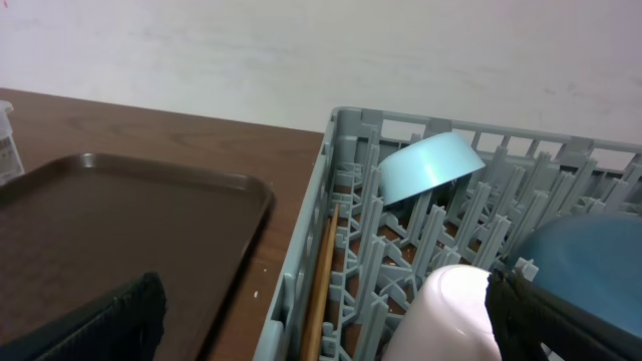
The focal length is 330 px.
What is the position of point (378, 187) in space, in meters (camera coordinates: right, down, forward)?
(0.067, 0.009, 0.361)

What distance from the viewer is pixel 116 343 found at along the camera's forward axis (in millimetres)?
78

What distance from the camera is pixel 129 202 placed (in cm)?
39.2

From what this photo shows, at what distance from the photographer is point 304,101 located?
0.605m

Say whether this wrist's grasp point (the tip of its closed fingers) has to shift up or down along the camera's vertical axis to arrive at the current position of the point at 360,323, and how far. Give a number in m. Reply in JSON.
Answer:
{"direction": "down", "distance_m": 0.085}

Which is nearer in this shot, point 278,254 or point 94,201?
point 278,254

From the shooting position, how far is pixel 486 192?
1.021ft

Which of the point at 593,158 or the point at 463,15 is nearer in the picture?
the point at 593,158

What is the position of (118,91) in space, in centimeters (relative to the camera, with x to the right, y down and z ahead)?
(-40.3, -17.7, 65.4)

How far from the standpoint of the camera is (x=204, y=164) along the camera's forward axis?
48.8cm

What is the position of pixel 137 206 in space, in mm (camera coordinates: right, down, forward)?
(-214, 32, 385)

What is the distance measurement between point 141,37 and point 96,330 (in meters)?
0.660

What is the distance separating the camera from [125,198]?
39.7 cm

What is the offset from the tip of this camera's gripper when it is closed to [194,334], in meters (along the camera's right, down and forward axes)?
(-0.097, 0.088, 0.160)

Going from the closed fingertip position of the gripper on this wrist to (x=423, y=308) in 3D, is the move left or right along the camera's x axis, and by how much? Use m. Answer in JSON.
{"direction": "right", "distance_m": 0.057}

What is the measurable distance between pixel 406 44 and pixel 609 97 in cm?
33.6

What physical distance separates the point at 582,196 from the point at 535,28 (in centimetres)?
26.2

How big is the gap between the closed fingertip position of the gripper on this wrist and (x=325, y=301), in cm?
18.3

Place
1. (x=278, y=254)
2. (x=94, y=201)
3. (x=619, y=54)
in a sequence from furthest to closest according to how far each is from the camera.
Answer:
(x=619, y=54) → (x=94, y=201) → (x=278, y=254)

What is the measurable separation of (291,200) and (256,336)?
0.195m

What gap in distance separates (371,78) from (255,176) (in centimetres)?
26.9

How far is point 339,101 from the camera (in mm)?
595

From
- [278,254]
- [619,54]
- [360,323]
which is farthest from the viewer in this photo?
[619,54]

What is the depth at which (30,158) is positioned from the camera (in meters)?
0.458

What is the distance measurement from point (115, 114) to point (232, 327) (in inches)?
21.00

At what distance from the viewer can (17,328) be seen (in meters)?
0.246

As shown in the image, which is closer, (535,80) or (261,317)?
(261,317)
